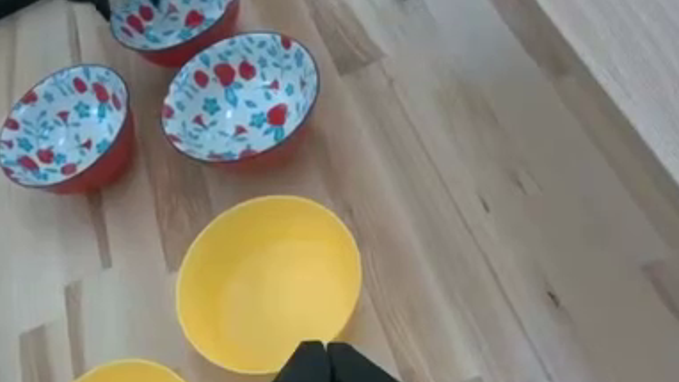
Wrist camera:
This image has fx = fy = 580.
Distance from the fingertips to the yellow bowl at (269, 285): 294mm.
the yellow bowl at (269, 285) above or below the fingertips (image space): Above.
